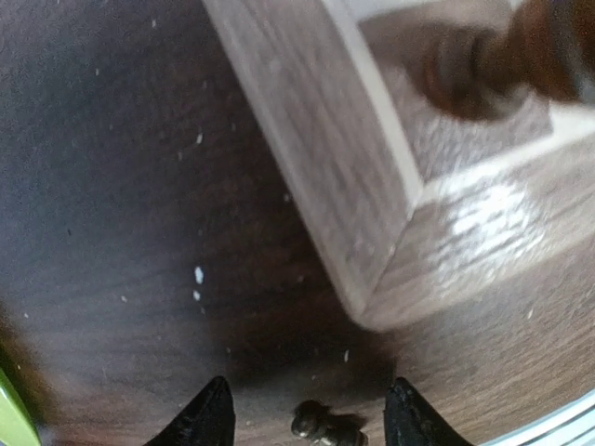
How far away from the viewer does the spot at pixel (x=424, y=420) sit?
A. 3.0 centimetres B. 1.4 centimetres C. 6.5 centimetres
C.
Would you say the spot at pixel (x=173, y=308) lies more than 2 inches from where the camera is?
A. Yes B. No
A.
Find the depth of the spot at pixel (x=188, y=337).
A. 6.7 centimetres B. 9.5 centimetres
B.
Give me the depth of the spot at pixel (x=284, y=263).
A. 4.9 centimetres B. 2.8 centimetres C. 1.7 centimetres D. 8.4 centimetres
D.
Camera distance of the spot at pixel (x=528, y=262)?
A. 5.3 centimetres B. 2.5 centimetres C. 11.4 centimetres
A.
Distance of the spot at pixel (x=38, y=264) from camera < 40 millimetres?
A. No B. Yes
A.
